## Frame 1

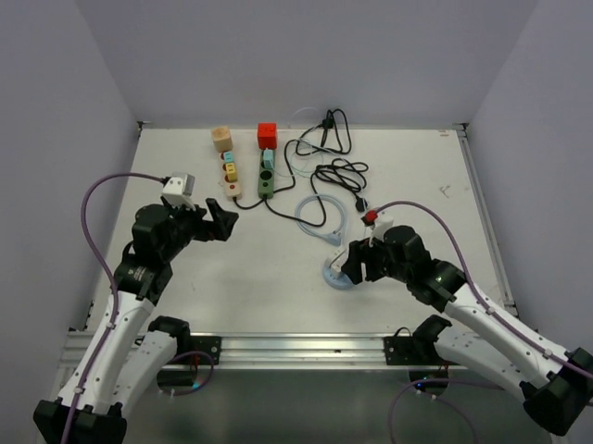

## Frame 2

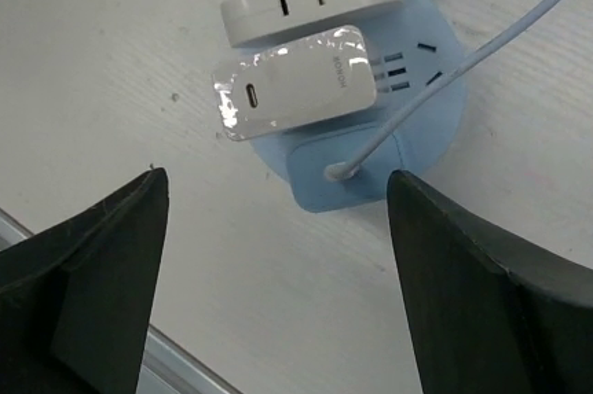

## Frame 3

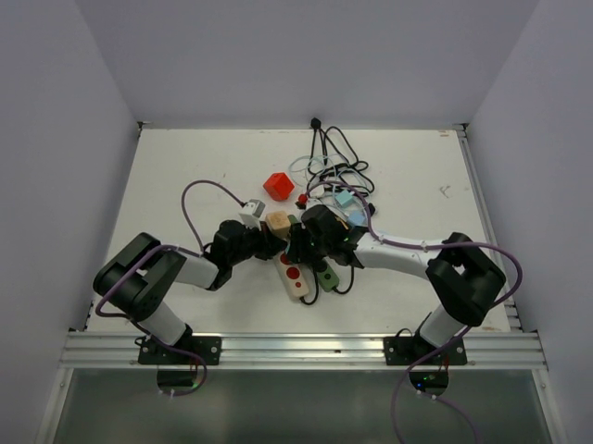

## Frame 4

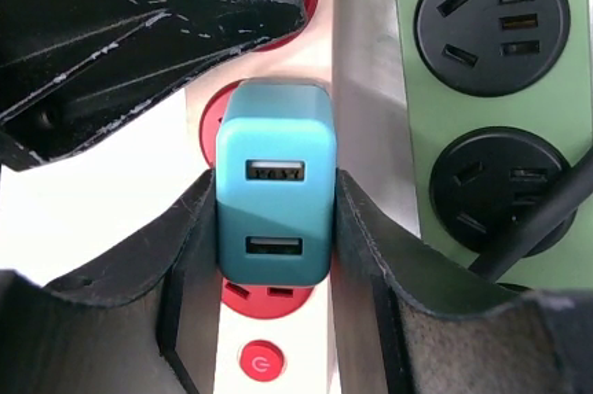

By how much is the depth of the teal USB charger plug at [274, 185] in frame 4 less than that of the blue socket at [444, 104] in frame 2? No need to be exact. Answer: 4 in
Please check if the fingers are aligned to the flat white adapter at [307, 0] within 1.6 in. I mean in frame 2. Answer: Yes
